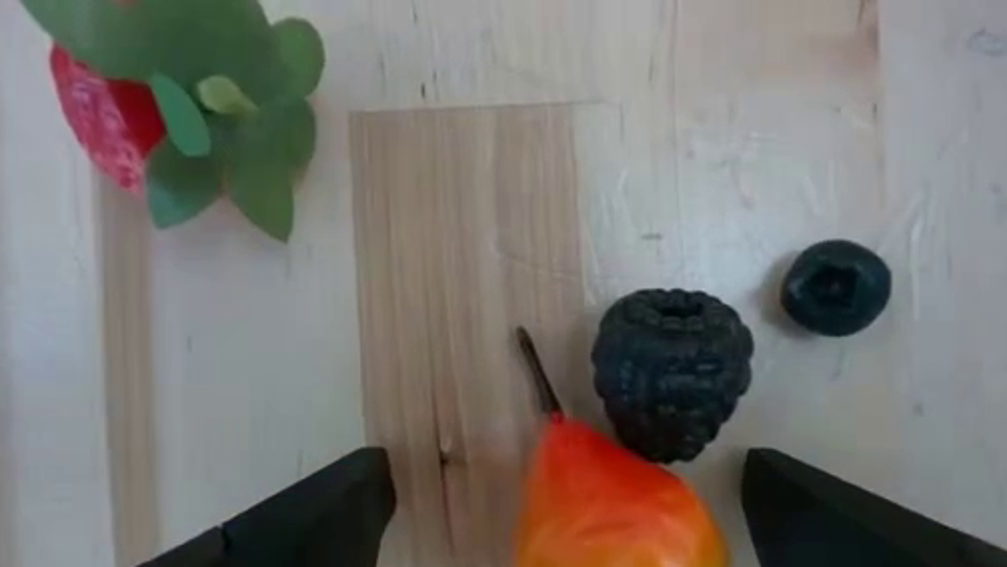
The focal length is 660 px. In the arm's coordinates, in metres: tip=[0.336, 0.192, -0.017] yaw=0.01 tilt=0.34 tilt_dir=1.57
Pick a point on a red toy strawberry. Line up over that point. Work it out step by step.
Red toy strawberry: pixel (111, 107)
Where the gripper would land: (569, 474)
Gap right in the picture ≈ -0.062 m
Gap up in the picture ≈ 0.053 m
Picture right, in the arm's axes = (cos(yaw), sin(yaw)) = (cos(0.01), sin(0.01)) = (1.000, 0.010)
Picture up, in the arm's axes = (-sin(yaw), cos(yaw)) = (-0.010, 1.000)
Move = gap right × picture right + gap up × picture up = -0.062 × (1.000, 0.010) + 0.053 × (-0.010, 1.000) = (-0.063, 0.052) m
Goal = tip + move = (0.336, 0.192) + (-0.063, 0.052) = (0.273, 0.244) m
Length of the move = √((-0.063)² + 0.052²) = 0.082 m
Lined up already (within 0.02 m)? 0.082 ≥ 0.02, so no
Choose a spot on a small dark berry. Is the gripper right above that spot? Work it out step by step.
Small dark berry: pixel (835, 291)
Where the gripper would land: (569, 474)
Gap right in the picture ≈ 0.039 m
Gap up in the picture ≈ 0.030 m
Picture right, in the arm's axes = (cos(yaw), sin(yaw)) = (cos(0.01), sin(0.01)) = (1.000, 0.010)
Picture up, in the arm's axes = (-sin(yaw), cos(yaw)) = (-0.010, 1.000)
Move = gap right × picture right + gap up × picture up = 0.039 × (1.000, 0.010) + 0.030 × (-0.010, 1.000) = (0.039, 0.030) m
Goal = tip + move = (0.336, 0.192) + (0.039, 0.030) = (0.375, 0.222) m
Length of the move = √(0.039² + 0.030²) = 0.049 m
Lined up (within 0.02 m)? 0.049 ≥ 0.02, so no
